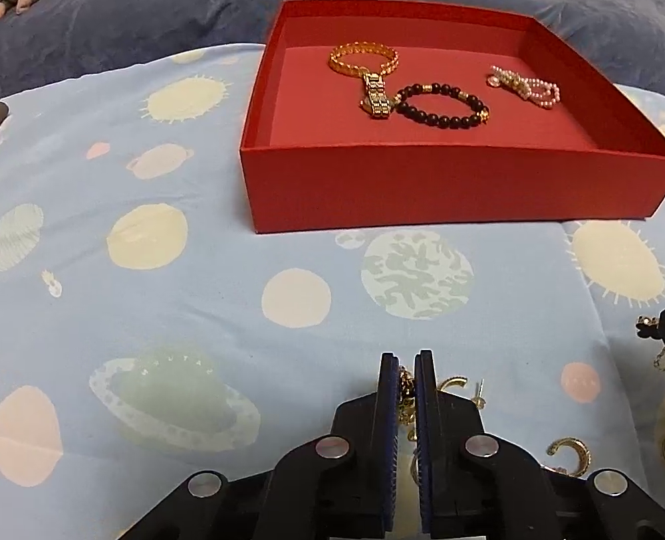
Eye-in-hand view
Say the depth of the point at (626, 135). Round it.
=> 21 cm
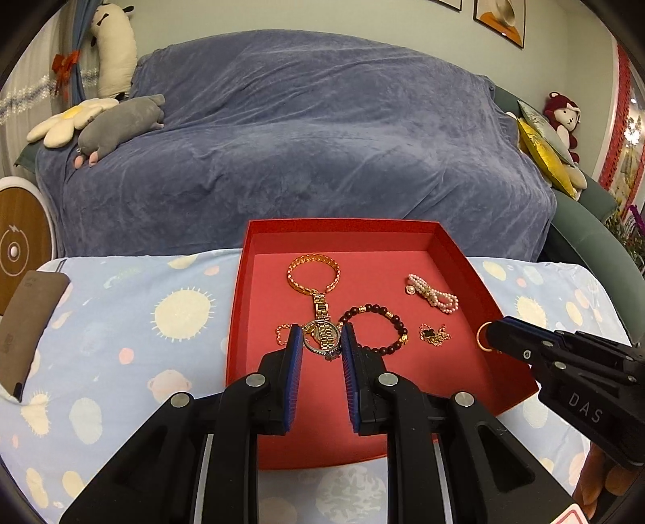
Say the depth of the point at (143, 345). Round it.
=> 19 cm
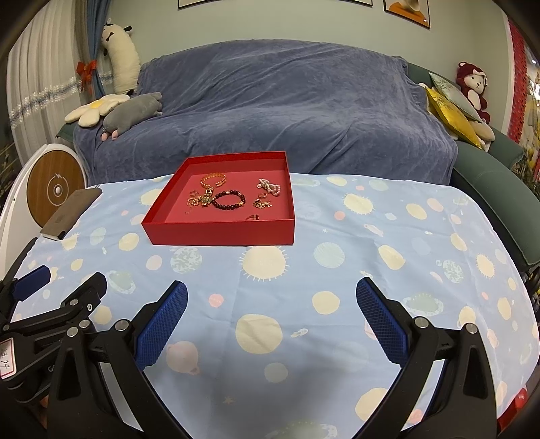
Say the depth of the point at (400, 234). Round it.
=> 32 cm
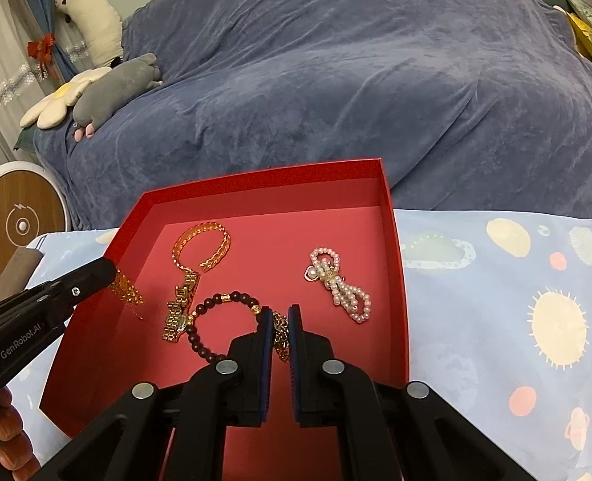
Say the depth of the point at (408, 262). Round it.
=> 19 cm
